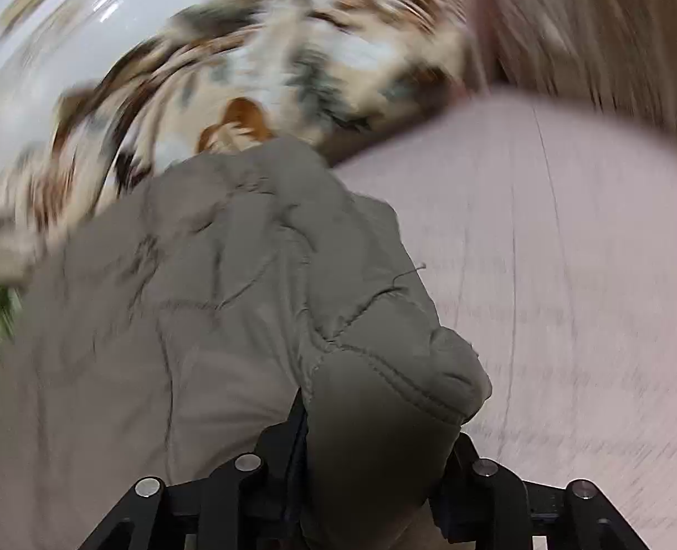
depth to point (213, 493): 6cm
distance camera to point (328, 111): 36cm
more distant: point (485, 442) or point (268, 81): Point (268, 81)
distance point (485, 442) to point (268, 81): 41cm
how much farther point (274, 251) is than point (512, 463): 6cm
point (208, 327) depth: 16cm
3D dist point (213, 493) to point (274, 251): 13cm
